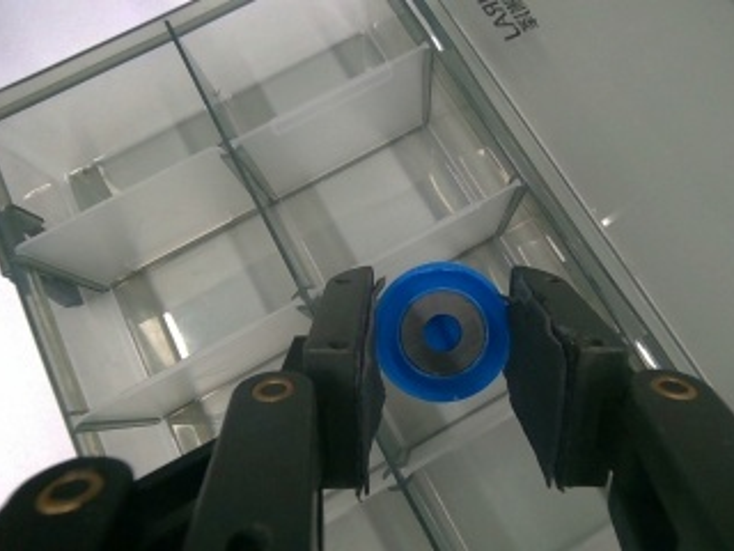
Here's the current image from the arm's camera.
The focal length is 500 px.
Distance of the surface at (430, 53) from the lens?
14 cm
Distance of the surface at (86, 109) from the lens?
16 cm
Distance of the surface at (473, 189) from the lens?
17 cm
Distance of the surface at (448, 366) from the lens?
9 cm
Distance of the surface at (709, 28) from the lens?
18 cm
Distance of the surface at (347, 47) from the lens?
19 cm
